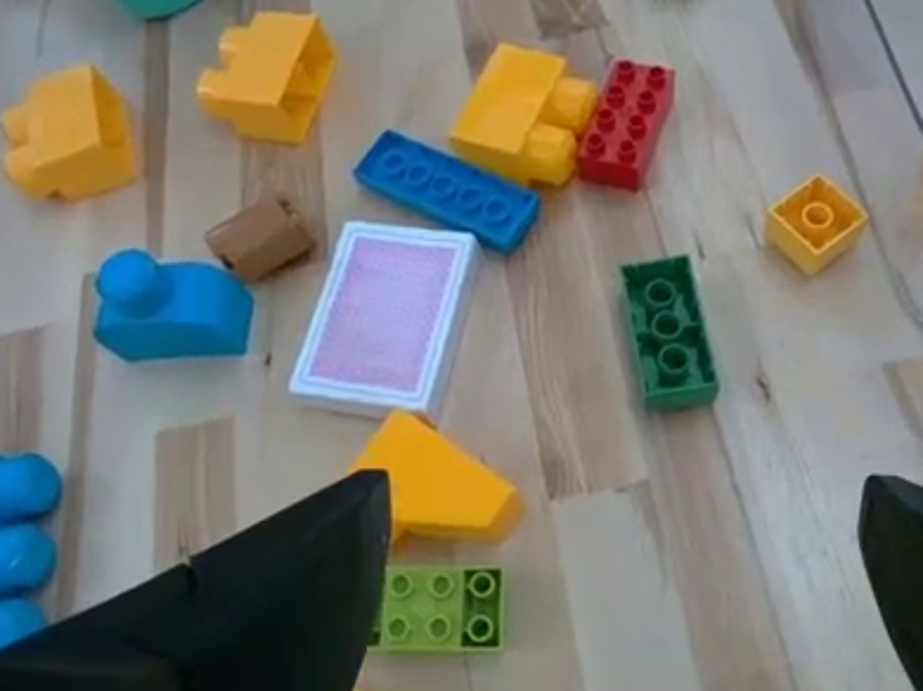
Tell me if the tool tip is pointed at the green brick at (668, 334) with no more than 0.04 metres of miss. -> No
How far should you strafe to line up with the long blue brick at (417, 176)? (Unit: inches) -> 3.3 inches left, more or less.
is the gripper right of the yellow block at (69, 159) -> Yes
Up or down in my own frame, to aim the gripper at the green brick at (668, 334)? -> It's down.
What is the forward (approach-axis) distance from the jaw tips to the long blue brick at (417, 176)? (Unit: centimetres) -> Approximately 31.1 centimetres.
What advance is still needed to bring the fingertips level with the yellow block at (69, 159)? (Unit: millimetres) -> The yellow block at (69, 159) is 320 millimetres ahead.
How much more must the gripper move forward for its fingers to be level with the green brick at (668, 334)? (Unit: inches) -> That'd be 9.1 inches.
